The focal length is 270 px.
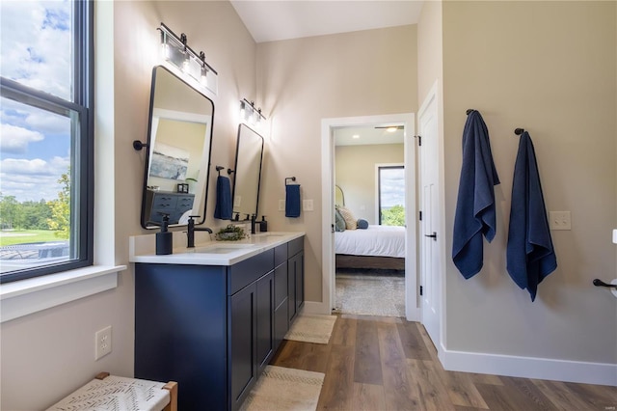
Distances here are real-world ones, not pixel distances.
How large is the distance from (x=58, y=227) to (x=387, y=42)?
3.22 metres

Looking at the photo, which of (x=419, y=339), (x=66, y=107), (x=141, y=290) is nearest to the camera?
(x=66, y=107)

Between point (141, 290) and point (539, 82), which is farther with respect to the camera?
point (539, 82)

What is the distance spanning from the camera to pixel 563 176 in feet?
5.94

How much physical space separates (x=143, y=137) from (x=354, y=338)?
2.25 meters

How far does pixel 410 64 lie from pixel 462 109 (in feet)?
4.02

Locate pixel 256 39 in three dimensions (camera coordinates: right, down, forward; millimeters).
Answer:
(-602, -1941, 3119)

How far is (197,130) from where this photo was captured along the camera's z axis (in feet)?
6.45

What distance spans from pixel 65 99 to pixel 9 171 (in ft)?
1.32

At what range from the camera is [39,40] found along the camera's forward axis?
113 centimetres

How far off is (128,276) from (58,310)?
0.33 meters

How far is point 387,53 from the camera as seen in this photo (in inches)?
115

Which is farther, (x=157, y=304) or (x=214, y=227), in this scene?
(x=214, y=227)

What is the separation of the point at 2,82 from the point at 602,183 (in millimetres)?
3199

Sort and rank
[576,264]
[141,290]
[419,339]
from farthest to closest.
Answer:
[419,339] > [576,264] > [141,290]

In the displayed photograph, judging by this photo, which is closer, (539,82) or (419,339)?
(539,82)

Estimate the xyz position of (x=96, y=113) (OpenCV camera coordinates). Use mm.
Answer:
(-1056, -459, 1333)

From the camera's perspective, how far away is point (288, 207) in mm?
2977

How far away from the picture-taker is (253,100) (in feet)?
10.1

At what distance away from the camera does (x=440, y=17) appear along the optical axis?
2.01 meters

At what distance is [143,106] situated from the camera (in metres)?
1.54

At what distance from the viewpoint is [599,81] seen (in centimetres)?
179

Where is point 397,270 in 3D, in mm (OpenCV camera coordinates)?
(1550, 1131, 4645)
